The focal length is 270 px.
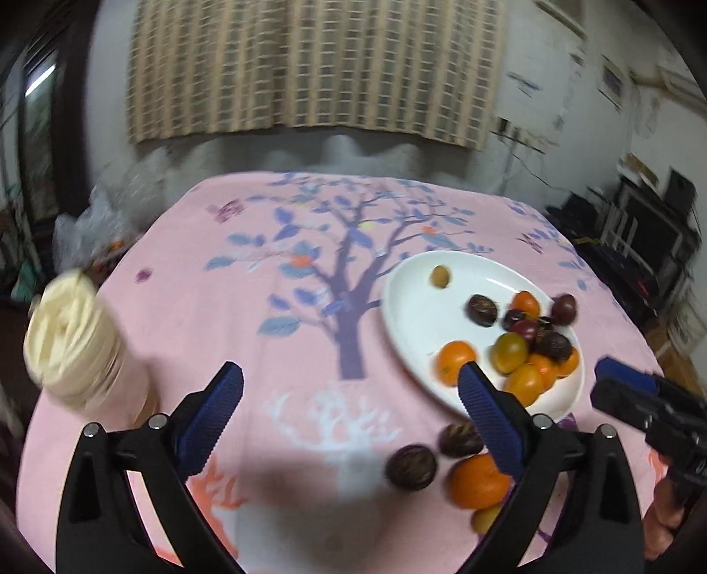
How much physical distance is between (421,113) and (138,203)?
1.112 metres

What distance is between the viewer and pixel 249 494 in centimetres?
14.1

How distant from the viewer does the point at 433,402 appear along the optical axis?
8.36 inches

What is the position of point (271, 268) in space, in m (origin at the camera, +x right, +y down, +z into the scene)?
(-0.098, -0.028, 0.329)

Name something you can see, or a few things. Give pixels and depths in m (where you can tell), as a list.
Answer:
- plate (407, 309): 0.287 m
- low stand (650, 234)
- pink tablecloth (274, 318): 0.271 m
- checked beige curtain (309, 71): 0.638 m

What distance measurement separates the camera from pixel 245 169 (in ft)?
3.145

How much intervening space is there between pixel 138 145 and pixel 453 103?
4.233 ft

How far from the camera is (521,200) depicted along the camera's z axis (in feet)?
3.613

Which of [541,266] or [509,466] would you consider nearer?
[509,466]

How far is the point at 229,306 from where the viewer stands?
0.272m

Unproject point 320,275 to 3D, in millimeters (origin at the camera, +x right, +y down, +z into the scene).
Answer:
(-36, -19, 330)

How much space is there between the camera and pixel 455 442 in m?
0.166

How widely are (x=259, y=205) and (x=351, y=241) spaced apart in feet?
0.611

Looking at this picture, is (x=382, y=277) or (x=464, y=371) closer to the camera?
(x=464, y=371)

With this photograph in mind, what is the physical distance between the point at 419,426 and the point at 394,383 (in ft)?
0.147

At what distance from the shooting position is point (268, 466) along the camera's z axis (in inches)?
6.34

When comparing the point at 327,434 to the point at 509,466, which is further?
the point at 327,434

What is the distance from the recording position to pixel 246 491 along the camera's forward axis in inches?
5.59
